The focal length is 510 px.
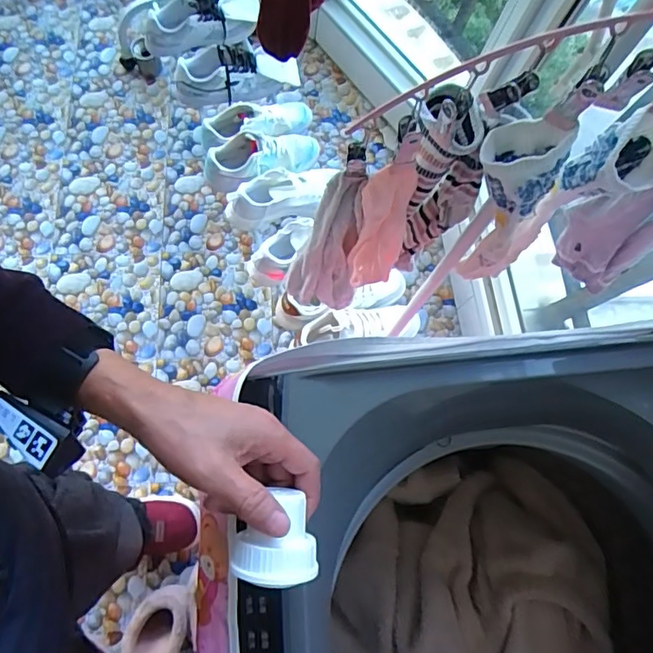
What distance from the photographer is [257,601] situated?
1.294ft

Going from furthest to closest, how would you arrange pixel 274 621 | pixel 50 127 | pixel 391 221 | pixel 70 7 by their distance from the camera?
pixel 70 7 > pixel 50 127 > pixel 391 221 > pixel 274 621

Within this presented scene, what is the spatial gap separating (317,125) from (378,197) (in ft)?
3.732

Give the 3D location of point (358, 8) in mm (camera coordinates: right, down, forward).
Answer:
(89, -895, 1395)

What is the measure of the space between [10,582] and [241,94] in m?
1.162

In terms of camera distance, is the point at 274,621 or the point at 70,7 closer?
the point at 274,621

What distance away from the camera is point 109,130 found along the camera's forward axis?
1440mm

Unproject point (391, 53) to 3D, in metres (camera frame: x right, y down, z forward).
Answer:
(0.193, -0.825, 1.512)

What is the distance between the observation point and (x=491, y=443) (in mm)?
549

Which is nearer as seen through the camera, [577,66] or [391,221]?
[577,66]

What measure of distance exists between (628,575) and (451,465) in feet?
0.806

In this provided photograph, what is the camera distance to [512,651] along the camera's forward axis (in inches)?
26.02

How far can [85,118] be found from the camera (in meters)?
1.431

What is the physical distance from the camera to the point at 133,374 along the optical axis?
0.351 metres

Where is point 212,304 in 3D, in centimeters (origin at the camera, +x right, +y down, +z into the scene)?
(-30.4, -6.0, 134.1)

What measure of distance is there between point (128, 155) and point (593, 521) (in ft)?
4.547

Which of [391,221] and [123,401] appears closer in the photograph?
[123,401]

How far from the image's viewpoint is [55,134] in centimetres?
141.3

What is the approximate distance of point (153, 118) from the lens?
146.1cm

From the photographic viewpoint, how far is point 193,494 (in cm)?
120.7

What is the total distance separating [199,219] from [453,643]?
3.683 feet

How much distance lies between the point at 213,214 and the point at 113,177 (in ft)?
1.030

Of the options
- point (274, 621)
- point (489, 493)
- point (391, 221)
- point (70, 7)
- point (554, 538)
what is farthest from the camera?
point (70, 7)
